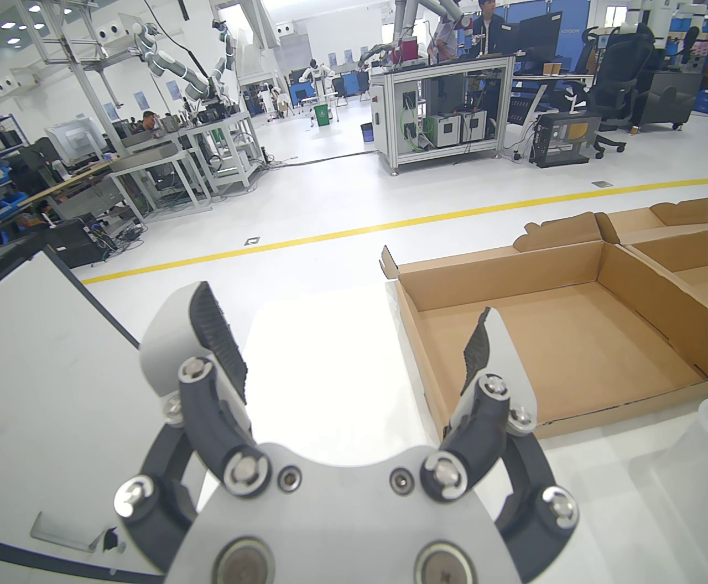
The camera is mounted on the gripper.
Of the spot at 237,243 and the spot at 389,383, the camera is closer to the spot at 389,383.
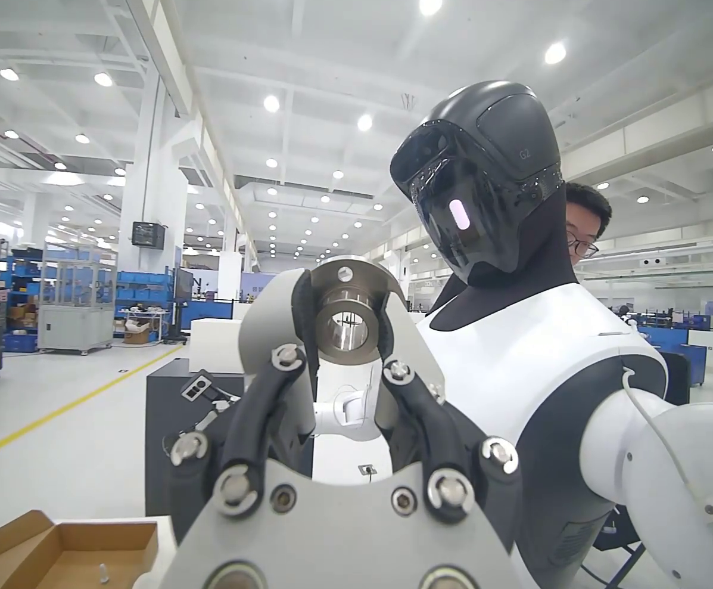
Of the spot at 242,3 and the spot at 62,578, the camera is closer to the spot at 62,578.
